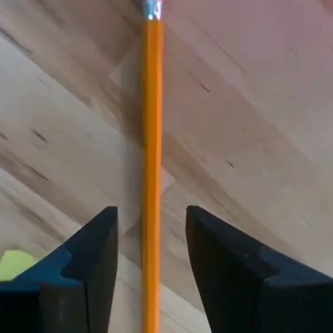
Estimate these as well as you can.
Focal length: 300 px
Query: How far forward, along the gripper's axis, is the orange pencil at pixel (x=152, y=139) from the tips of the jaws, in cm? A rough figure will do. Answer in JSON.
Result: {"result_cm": 2}
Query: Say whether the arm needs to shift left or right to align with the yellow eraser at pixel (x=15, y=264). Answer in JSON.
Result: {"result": "left"}
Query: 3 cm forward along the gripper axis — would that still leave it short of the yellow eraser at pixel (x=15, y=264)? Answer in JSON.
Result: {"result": false}
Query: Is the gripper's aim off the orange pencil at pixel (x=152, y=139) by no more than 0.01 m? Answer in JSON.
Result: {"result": false}
